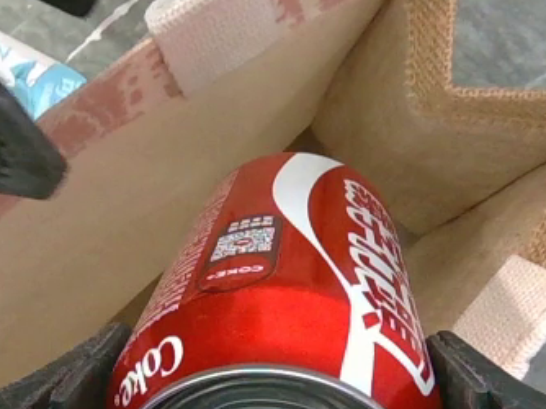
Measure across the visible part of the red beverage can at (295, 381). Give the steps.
Actual span ≈ 5.8 cm
Edge pixels: (111, 381), (435, 381)
Span in pixels = 435 - 111 = 324 px
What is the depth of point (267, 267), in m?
0.118
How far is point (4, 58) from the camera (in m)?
0.412
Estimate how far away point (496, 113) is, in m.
0.210
